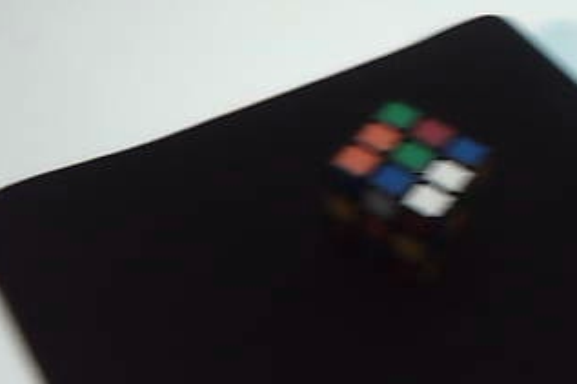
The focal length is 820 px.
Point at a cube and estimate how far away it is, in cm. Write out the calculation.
Location: (404, 177)
Endpoints: (367, 244), (438, 119)
Size in pixels = √((438 - 367)² + (244 - 119)²) = 144 px
Physical size ≈ 7.1 cm
Depth = focal length · physical size / size in pixels = 820 · 7.1 / 144 = 40.4 cm
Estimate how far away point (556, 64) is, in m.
0.54
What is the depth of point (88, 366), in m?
0.36
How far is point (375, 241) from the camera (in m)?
0.41
